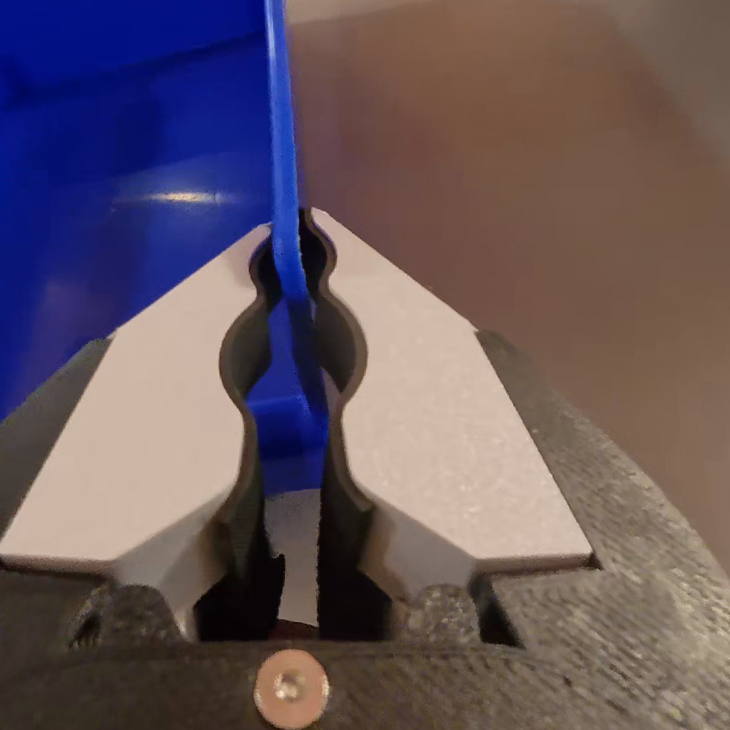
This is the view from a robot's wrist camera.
- dist the grey bench located at column 581, row 190 to the point at column 178, row 711: 22.6 centimetres
- the point at column 625, row 488 to the point at column 258, row 650 dist: 4.7 centimetres
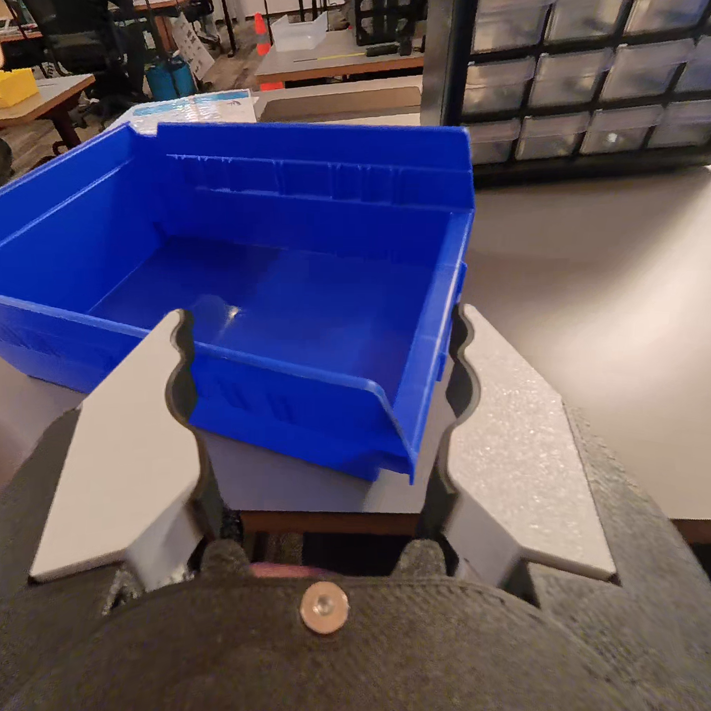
- dist the empty blue bin located at column 261, row 284 to the grey table located at column 611, row 335: 25.0 centimetres
- the point at column 600, row 356 to the point at column 707, row 643 dist: 23.0 centimetres
